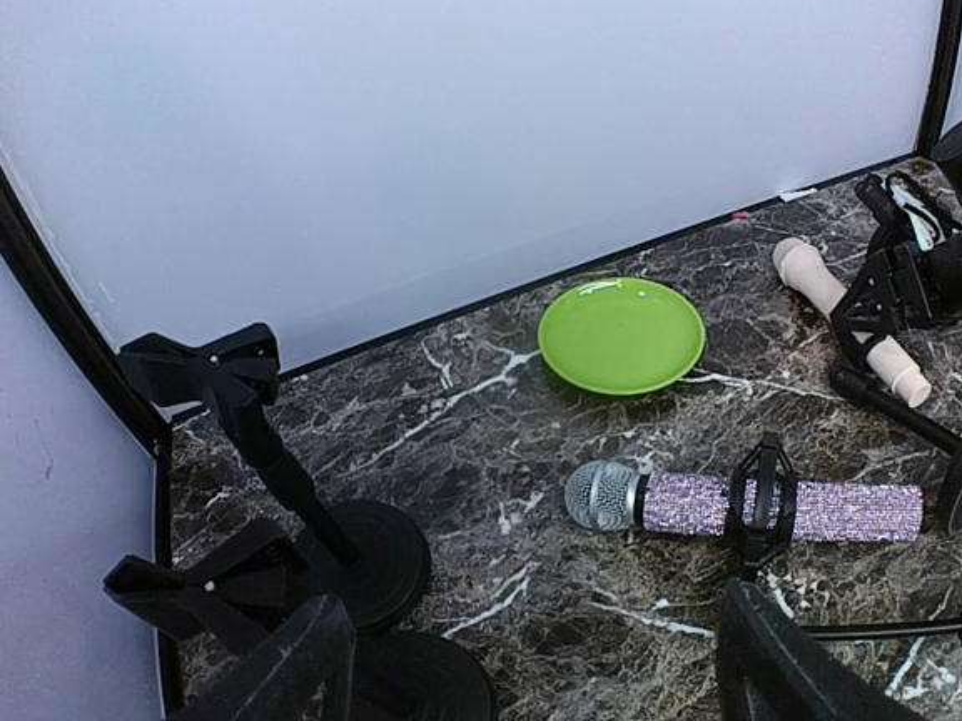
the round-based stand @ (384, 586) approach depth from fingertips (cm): 19.1
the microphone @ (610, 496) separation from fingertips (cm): 27.7
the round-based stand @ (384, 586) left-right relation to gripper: left
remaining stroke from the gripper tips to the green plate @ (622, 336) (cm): 41.1
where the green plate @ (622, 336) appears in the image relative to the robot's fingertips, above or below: above
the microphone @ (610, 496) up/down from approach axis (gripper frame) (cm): down by 16.1
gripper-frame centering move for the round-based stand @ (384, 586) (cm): left by 9.7, down by 22.4
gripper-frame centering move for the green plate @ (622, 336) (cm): right by 8.8, down by 13.6
